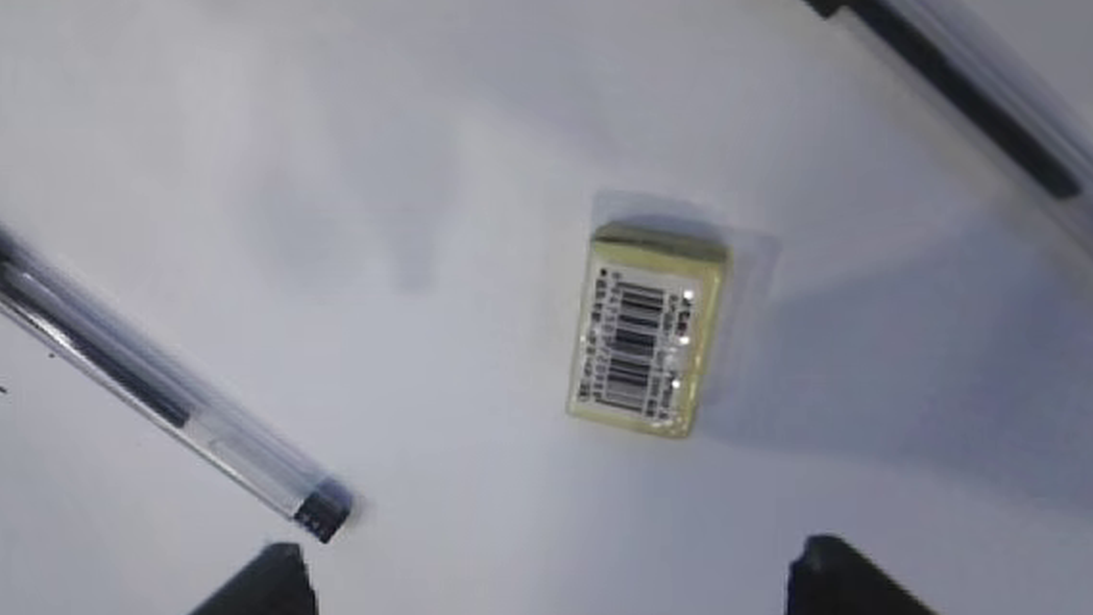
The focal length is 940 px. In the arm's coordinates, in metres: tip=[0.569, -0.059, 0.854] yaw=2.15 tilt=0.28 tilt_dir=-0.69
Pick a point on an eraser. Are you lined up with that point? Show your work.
Eraser: at (642, 339)
Going straight down, the gripper lands at: (610, 395)
Offset right in the image ≈ 0.004 m
Offset up in the image ≈ 0.010 m
Image right, in the arm's axes = (cos(yaw), sin(yaw)) = (cos(2.15), sin(2.15)) = (-0.547, 0.837)
Image up, in the arm's axes = (-sin(yaw), cos(yaw)) = (-0.837, -0.547)
Move = offset right * image right + offset up * image up = 0.004 * (-0.547, 0.837) + 0.010 * (-0.837, -0.547) = (-0.011, -0.002) m
New position = tip + move = (0.569, -0.059) + (-0.011, -0.002) = (0.558, -0.061) m
Length of the move = sqrt((-0.011)^2 + (-0.002)^2) = 0.011 m
Lined up (within 0.02 m)? 0.011 < 0.02, so yes
